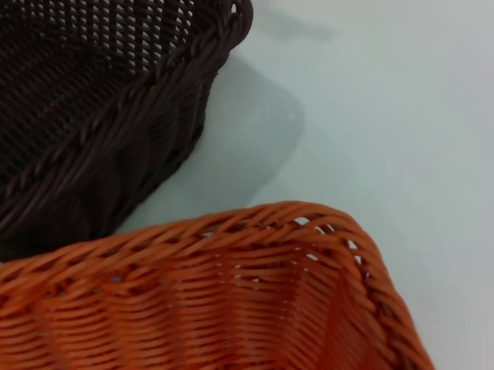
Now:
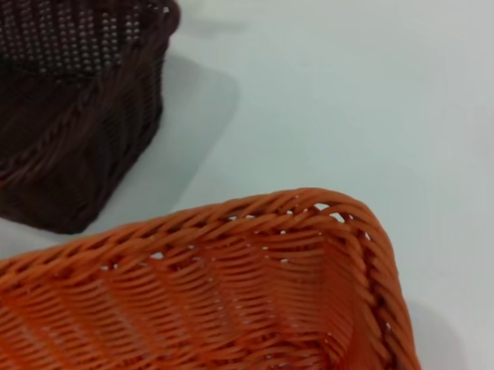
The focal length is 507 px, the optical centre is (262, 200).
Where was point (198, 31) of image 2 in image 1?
[269, 28]
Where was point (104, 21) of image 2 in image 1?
[149, 0]
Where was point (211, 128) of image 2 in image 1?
[258, 167]
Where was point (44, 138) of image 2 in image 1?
[18, 179]
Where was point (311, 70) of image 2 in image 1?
[402, 115]
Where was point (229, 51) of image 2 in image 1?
[303, 64]
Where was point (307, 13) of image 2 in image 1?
[411, 35]
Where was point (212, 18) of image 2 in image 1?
[290, 14]
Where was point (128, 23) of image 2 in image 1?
[182, 11]
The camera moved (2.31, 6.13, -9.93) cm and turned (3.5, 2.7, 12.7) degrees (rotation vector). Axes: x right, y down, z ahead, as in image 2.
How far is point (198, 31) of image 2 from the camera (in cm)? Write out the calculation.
Same point in image 1: (269, 28)
Lens distortion: small
With the camera's turn undone = (269, 28) rotated by (-3.5, -2.7, -12.7) degrees = (211, 67)
Parallax in y = 67 - 31 = 36 px
Pixels from centre = 67 - 200 = -133 px
Depth = (focal length * move down - pixels from centre * move ahead) / parallax = (507 * 6.13 - (-133) * (-9.93)) / 36 = (3107.91 - 1320.69) / 36 = 1787.22 / 36 = 49.6 cm
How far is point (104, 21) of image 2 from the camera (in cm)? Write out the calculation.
Same point in image 1: (149, 0)
Lens distortion: small
With the camera's turn undone = (149, 0) rotated by (-3.5, -2.7, -12.7) degrees = (89, 64)
Parallax in y = 64 - 21 = 43 px
Pixels from centre = 64 - 200 = -136 px
Depth = (focal length * move down - pixels from centre * move ahead) / parallax = (507 * 6.13 - (-136) * (-9.93)) / 43 = (3107.91 - 1350.48) / 43 = 1757.43 / 43 = 40.9 cm
